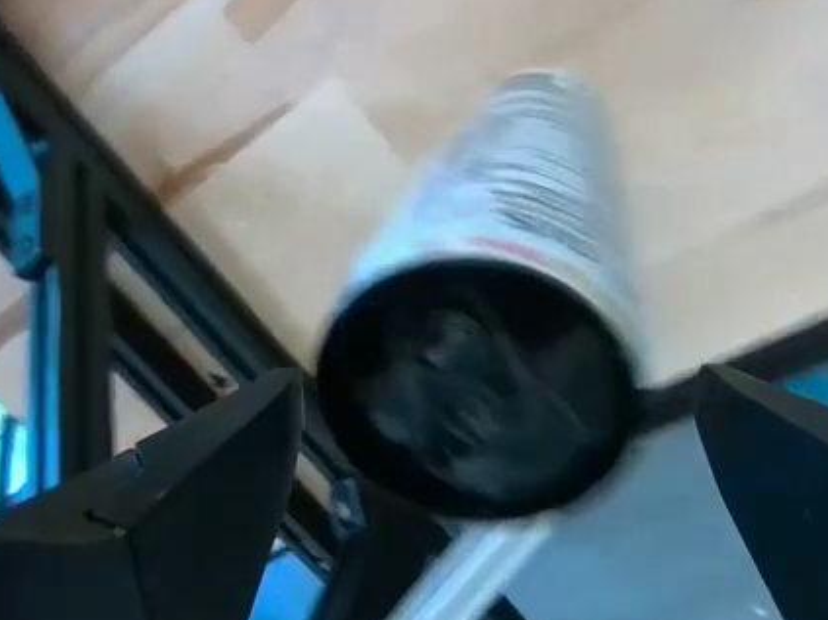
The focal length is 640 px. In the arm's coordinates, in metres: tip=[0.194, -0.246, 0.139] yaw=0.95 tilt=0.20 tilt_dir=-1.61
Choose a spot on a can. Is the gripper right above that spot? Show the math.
Can: pixel (500, 302)
Going straight down, the gripper lands at: (505, 397)
Error right in the picture: about -0.001 m
Error up in the picture: about 0.020 m
Picture right, in the arm's axes = (cos(yaw), sin(yaw)) = (cos(0.95), sin(0.95)) = (0.582, 0.813)
Picture up, in the arm's axes = (-sin(yaw), cos(yaw)) = (-0.813, 0.582)
Move = error right * picture right + error up * picture up = -0.001 * (0.582, 0.813) + 0.020 * (-0.813, 0.582) = (-0.017, 0.011) m
New position = tip + move = (0.194, -0.246) + (-0.017, 0.011) = (0.177, -0.235) m
Distance to move = sqrt((-0.017)^2 + 0.011^2) = 0.02025 m
Lined up (within 0.02 m)? 0.02025 >= 0.02, so no
